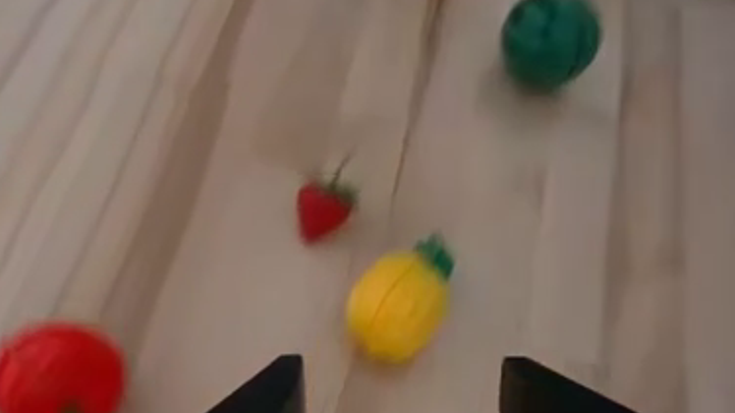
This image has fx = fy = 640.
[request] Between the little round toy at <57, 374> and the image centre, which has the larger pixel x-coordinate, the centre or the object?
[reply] the centre
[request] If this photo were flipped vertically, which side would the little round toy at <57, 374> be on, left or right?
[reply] left
